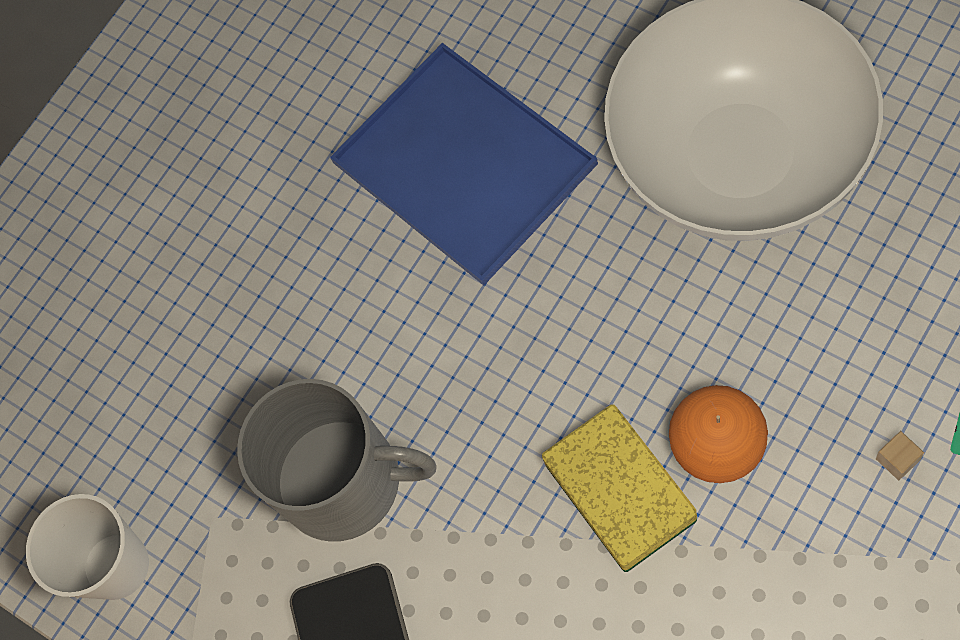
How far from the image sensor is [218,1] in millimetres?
1242

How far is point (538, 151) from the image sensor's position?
3.752 feet

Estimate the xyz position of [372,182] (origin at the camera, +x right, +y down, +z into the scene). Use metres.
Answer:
(-0.085, -0.108, 1.156)

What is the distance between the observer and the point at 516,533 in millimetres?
1044

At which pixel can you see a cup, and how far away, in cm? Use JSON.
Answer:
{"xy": [85, 550], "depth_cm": 107.6}

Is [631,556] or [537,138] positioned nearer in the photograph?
[631,556]

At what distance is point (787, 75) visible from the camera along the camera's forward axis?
1.12 metres

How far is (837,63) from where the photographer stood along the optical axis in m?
1.09

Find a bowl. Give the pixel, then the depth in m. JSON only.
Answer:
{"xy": [743, 116], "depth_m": 1.127}

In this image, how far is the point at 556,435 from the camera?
3.492ft

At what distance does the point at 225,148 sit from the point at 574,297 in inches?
12.45

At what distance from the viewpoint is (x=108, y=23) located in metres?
1.25

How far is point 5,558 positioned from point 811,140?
0.68 m

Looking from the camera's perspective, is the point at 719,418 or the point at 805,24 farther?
the point at 805,24

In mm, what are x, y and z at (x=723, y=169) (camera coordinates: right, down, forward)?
(185, -114, 1114)

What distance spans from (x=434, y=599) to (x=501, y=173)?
0.33m

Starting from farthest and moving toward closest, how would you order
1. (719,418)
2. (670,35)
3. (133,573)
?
(670,35)
(133,573)
(719,418)

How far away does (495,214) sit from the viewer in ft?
3.71

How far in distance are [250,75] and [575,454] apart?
0.43m
